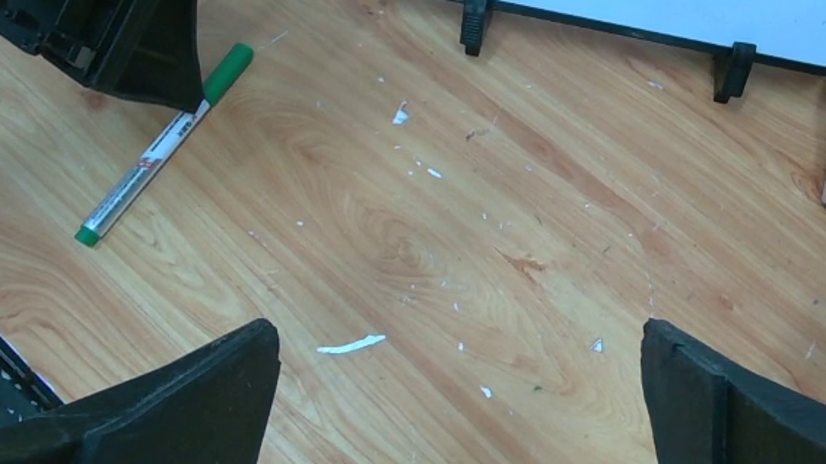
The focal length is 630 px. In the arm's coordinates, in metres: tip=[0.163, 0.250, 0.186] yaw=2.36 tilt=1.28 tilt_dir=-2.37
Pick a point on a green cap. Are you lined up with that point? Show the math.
Green cap: at (238, 59)
Going straight down, the gripper lands at: (445, 433)
Offset right in the picture ≈ -0.128 m
Offset up in the picture ≈ 0.207 m
Picture right, in the arm's axes = (cos(yaw), sin(yaw)) = (cos(2.36), sin(2.36)) = (-0.710, 0.704)
Picture up, in the arm's axes = (-sin(yaw), cos(yaw)) = (-0.704, -0.710)
Move = offset right × picture right + offset up × picture up = -0.128 × (-0.710, 0.704) + 0.207 × (-0.704, -0.710) = (-0.055, -0.237) m
New position = tip + move = (0.163, 0.250) + (-0.055, -0.237) = (0.108, 0.013) m
Length of the move = √((-0.055)² + (-0.237)²) = 0.243 m
Lined up (within 0.02 m)? 0.243 ≥ 0.02, so no
